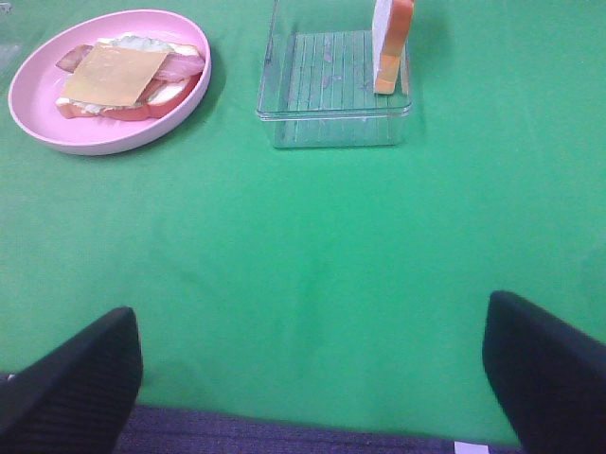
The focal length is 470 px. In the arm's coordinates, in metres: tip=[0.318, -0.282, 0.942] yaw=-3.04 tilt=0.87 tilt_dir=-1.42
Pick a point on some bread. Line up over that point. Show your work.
Bread: at (392, 16)
Spot straight below the gripper: (315, 417)
Offset right in the image ≈ 0.070 m
Offset up in the image ≈ 0.294 m
Image right, in the arm's axes = (cos(yaw), sin(yaw)) = (cos(-3.04), sin(-3.04)) = (-0.995, -0.101)
Image up, in the arm's axes = (-sin(yaw), cos(yaw)) = (0.101, -0.995)
Move = offset right × image right + offset up × image up = 0.070 × (-0.995, -0.101) + 0.294 × (0.101, -0.995) = (-0.040, -0.300) m
New position = tip + move = (0.318, -0.282) + (-0.040, -0.300) = (0.278, -0.582) m
Distance to move = √((-0.040)² + (-0.300)²) = 0.303 m
Lined up before moving (within 0.02 m)? 0.303 ≥ 0.02, so no
